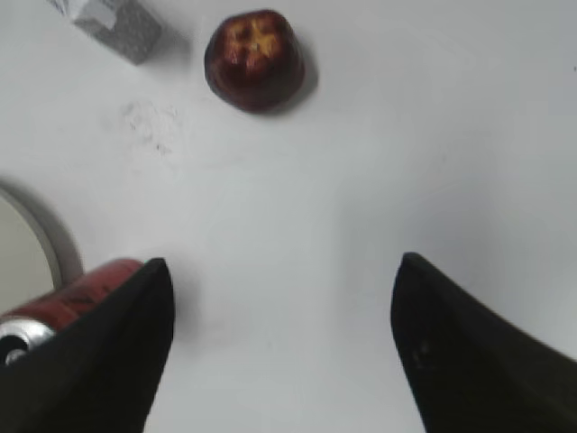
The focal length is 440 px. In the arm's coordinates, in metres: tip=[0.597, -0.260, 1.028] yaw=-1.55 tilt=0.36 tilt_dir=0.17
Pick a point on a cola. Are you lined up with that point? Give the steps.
Cola: at (54, 302)
Spot straight below the gripper: (298, 210)
Gap right in the image ≈ -0.140 m
Gap up in the image ≈ -0.043 m
Image right, in the arm's axes = (cos(yaw), sin(yaw)) = (cos(-1.55), sin(-1.55)) = (0.021, -1.000)
Image up, in the arm's axes = (-sin(yaw), cos(yaw)) = (1.000, 0.021)
Move = gap right · image right + gap up · image up = -0.140 · (0.021, -1.000) + (-0.043) · (1.000, 0.021) = (-0.046, 0.139) m
Target = tip + move = (0.597, -0.260) + (-0.046, 0.139) = (0.551, -0.121) m
Distance to move = √((-0.046)² + 0.139²) = 0.146 m
Lined up (within 0.02 m)? 0.146 ≥ 0.02, so no
